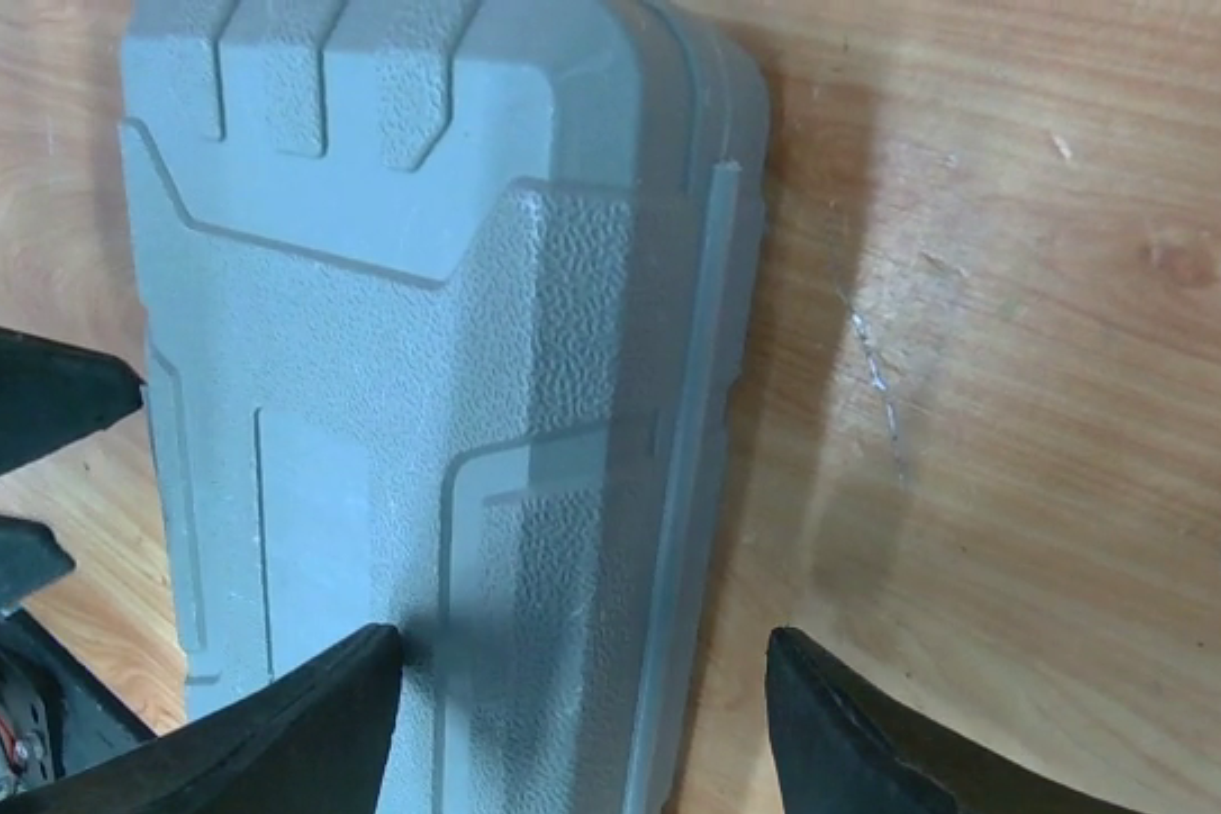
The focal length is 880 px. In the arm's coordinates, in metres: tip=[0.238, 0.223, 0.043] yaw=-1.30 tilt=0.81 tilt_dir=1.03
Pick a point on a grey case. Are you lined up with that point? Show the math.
Grey case: at (448, 234)
Spot straight below the gripper: (580, 648)
Error right in the picture ≈ -0.008 m
Error up in the picture ≈ 0.066 m
Picture right, in the arm's axes = (cos(yaw), sin(yaw)) = (cos(-1.30), sin(-1.30)) = (0.267, -0.964)
Picture up, in the arm's axes = (-sin(yaw), cos(yaw)) = (0.964, 0.267)
Move = error right * picture right + error up * picture up = -0.008 * (0.267, -0.964) + 0.066 * (0.964, 0.267) = (0.061, 0.025) m
Goal = tip + move = (0.238, 0.223) + (0.061, 0.025) = (0.299, 0.248) m
Length of the move = sqrt(0.061^2 + 0.025^2) = 0.066 m
Lined up (within 0.02 m)? 0.066 >= 0.02, so no
